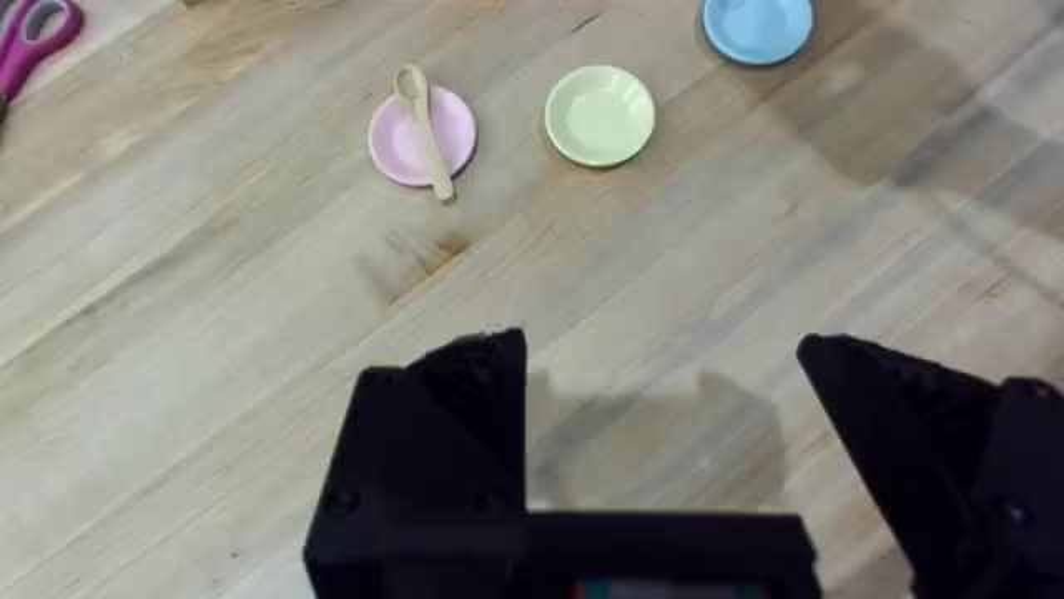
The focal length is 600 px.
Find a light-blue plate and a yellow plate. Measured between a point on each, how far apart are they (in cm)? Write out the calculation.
Light-blue plate: pixel (758, 30), depth ≈ 45.3 cm
Yellow plate: pixel (600, 102), depth ≈ 44.8 cm
Gap in the image plane ≈ 13.1 cm
Depth gap = 45.3 − 44.8 = 0.5 cm
Straight-line distance = √(gap in the image plane² + depth gap²) = √(13.1² + 0.5²) = 13.1 cm
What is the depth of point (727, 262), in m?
0.422
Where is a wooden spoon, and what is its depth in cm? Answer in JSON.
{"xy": [411, 82], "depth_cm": 46.3}
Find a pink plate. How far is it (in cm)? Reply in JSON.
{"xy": [393, 133], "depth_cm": 45.1}
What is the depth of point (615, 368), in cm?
41.1
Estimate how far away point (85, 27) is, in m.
0.489
